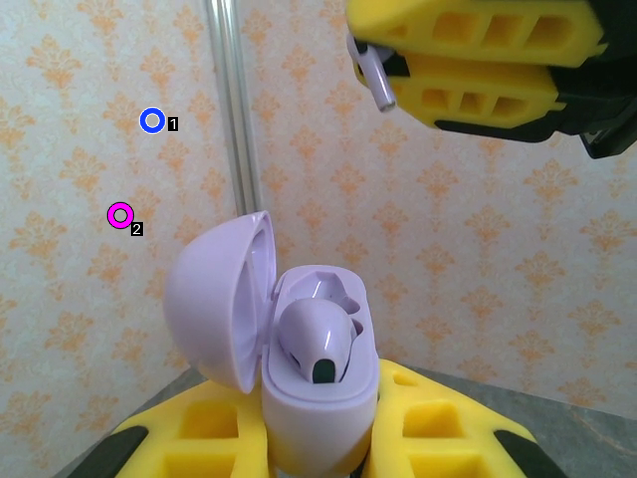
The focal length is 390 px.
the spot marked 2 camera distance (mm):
522
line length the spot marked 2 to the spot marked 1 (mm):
142
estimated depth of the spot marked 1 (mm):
552
